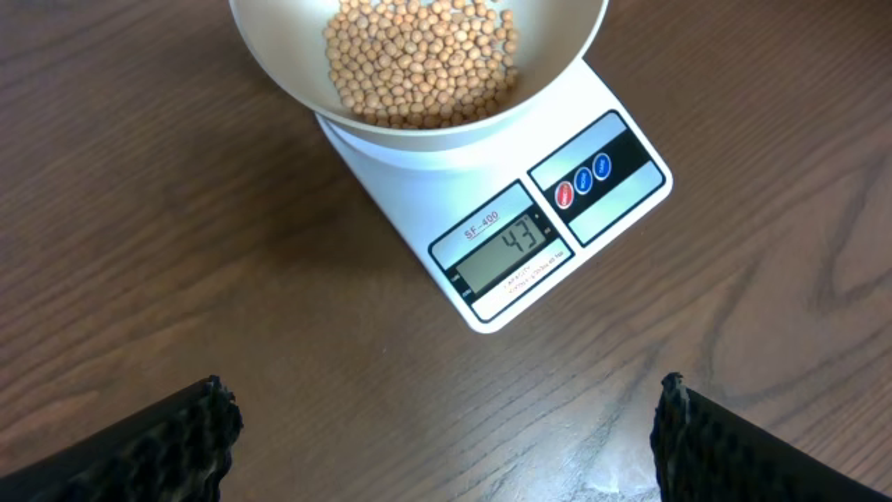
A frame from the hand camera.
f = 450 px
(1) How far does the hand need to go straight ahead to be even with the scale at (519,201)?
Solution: Around 17.6 cm.
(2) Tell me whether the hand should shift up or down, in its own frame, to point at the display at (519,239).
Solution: Down.
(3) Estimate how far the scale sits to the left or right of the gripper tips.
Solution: 4.1 cm right.
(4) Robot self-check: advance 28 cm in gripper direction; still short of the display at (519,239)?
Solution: No.
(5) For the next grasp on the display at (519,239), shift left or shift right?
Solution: Right.
